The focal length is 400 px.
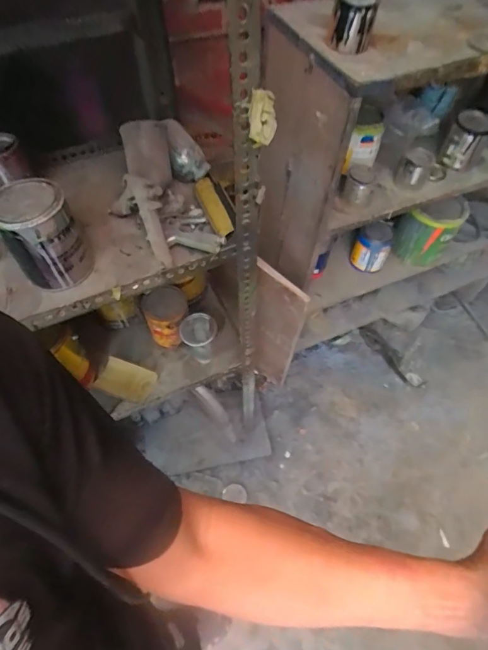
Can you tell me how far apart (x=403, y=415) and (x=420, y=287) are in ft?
1.51

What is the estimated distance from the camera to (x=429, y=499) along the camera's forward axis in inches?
49.54

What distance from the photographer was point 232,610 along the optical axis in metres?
0.33

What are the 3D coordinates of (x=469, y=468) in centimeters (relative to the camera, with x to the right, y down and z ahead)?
(74.5, 47.4, 131.1)

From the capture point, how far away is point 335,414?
56.53 inches

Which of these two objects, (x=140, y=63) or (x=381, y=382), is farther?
(x=381, y=382)

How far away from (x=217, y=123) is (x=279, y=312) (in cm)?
48.2

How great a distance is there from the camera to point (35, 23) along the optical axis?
2.109ft

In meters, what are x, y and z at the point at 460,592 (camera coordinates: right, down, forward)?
(0.178, 0.220, 0.327)

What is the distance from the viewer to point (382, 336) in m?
1.57

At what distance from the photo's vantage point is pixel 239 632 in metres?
1.13

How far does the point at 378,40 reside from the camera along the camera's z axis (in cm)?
69.5

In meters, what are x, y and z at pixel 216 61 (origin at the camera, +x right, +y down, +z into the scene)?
(-0.056, -0.534, 0.804)

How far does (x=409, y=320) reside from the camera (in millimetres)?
1542

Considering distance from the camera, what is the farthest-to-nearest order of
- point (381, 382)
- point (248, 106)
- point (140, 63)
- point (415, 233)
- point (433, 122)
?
point (381, 382) > point (415, 233) > point (433, 122) > point (140, 63) > point (248, 106)

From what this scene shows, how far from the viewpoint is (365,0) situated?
62.3 centimetres

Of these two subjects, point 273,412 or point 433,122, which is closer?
point 433,122

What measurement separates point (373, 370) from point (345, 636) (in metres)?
0.83

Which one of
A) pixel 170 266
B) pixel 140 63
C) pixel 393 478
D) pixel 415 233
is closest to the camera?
pixel 170 266

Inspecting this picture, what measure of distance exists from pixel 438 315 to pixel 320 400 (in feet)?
2.02

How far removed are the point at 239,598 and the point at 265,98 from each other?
50.4cm

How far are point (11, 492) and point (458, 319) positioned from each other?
1.71 meters

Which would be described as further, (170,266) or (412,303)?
(412,303)
